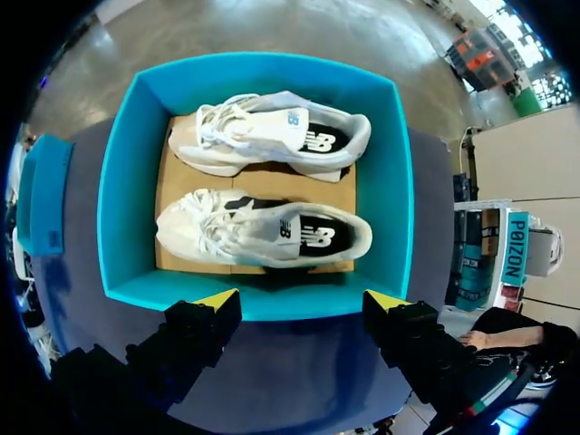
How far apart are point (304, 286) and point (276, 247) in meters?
0.08

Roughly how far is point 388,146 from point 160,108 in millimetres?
367

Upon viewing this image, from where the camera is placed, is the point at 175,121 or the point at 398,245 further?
the point at 175,121

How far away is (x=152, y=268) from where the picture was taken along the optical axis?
243 millimetres

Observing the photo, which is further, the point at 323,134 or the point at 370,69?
the point at 370,69

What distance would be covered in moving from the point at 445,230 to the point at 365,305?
42.3 cm

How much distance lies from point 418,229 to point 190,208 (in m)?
0.42

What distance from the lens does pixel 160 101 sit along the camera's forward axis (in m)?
0.20

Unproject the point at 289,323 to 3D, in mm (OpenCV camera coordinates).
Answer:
(-24, 179, 307)

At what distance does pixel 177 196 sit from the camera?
26.3 cm

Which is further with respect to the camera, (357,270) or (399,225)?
(357,270)

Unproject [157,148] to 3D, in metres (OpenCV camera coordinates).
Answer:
(-0.247, -0.127, 0.236)

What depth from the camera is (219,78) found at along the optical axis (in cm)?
18.7

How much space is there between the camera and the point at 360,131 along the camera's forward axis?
201 millimetres

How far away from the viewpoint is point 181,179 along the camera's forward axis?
0.26m

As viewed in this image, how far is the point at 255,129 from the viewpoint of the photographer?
0.20 m

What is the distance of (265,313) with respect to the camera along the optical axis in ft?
0.54

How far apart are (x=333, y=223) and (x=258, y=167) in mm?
147

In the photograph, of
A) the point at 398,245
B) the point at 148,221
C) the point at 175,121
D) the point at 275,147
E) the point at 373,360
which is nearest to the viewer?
the point at 275,147

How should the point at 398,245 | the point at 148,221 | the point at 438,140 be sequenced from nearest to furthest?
1. the point at 398,245
2. the point at 148,221
3. the point at 438,140

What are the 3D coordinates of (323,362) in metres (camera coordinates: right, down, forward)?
(0.042, 0.294, 0.321)

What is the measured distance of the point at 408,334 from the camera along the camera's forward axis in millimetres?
63

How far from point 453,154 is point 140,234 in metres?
2.32
